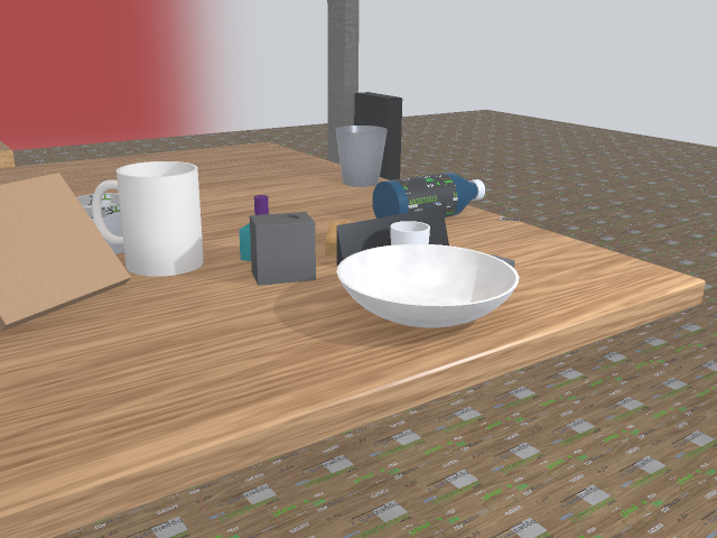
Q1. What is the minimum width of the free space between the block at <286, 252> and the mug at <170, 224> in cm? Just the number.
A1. 6.4

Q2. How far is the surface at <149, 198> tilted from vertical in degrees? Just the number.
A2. 0

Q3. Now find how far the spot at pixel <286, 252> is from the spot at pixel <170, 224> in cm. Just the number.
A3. 13.0

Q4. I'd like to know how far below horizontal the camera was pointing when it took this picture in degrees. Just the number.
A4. 20

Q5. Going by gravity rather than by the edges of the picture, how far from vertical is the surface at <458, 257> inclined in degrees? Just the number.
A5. 31

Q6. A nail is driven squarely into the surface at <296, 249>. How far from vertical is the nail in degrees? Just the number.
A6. 90

